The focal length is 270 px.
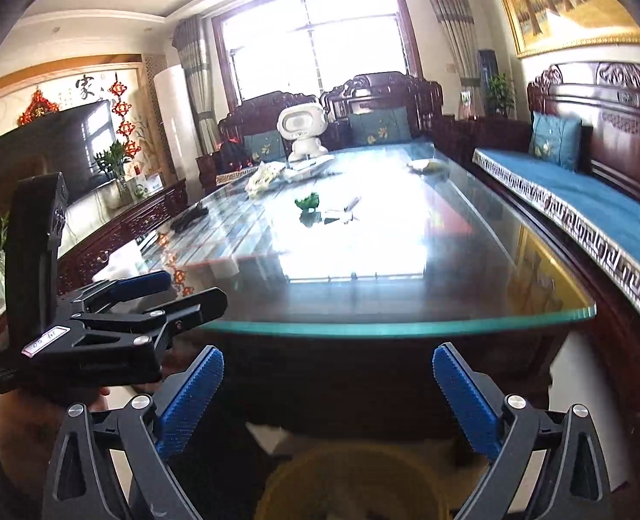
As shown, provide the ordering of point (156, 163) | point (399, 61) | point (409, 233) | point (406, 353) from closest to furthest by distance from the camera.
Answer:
point (406, 353) → point (409, 233) → point (399, 61) → point (156, 163)

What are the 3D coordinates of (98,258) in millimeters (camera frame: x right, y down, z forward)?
(-1379, -28, 1225)

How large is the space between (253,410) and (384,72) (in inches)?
100.26

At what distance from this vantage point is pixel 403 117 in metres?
1.987

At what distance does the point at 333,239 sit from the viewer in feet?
1.380

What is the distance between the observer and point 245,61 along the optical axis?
2.221 m

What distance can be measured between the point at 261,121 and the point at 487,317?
266.8 cm

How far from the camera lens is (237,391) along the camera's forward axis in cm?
37.0

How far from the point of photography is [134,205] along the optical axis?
156.4 cm

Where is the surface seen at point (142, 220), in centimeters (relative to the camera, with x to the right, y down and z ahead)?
(-130.7, -30.3, 162.9)

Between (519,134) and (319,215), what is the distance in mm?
1736

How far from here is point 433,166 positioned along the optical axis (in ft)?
2.353

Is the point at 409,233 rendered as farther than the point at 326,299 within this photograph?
Yes

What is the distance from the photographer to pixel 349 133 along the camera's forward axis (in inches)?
85.50

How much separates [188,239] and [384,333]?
520mm

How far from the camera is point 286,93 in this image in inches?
85.55

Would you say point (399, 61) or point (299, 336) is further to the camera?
point (399, 61)

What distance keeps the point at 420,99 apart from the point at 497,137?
0.878 metres

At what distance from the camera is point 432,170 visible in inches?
28.35

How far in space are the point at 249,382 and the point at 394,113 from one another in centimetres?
231.3

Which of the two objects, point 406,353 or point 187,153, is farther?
point 187,153

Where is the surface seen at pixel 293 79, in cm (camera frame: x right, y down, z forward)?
(-28.2, -186.3, 226.4)

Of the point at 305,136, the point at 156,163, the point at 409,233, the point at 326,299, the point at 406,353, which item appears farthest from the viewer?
the point at 156,163
